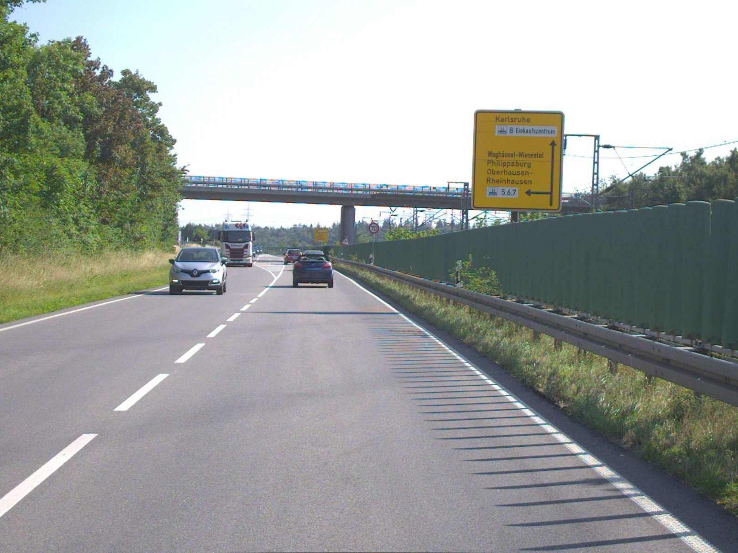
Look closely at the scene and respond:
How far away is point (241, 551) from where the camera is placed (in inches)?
314

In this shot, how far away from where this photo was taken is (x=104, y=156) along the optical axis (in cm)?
6834

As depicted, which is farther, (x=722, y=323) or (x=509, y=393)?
(x=509, y=393)

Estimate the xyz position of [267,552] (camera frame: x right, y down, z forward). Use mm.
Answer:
(-512, 1383, 7974)

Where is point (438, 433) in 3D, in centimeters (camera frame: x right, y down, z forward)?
(58, 129, 1310)

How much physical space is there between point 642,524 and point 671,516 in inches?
11.6

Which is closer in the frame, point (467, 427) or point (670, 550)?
point (670, 550)

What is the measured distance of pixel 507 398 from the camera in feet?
53.3

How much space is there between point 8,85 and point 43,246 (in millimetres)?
10322

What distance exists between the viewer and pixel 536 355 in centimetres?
2122

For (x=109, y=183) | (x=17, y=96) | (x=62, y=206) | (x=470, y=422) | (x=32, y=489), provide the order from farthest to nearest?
(x=109, y=183) > (x=62, y=206) > (x=17, y=96) > (x=470, y=422) > (x=32, y=489)

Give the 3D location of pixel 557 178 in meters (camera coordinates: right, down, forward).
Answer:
(4.73, -2.46, 39.74)

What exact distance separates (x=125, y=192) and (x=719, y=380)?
65455 mm

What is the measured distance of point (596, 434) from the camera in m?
13.2

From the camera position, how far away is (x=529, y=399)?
16.1 m

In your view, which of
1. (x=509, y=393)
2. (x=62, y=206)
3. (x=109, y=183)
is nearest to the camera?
(x=509, y=393)

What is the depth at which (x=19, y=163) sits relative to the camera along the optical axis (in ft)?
159

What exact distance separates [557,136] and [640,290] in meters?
23.7

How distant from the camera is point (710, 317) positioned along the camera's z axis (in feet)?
45.0

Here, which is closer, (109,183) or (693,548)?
(693,548)

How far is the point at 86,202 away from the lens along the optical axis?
63.5 metres

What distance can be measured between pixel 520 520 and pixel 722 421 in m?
4.39

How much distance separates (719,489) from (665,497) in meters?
0.35
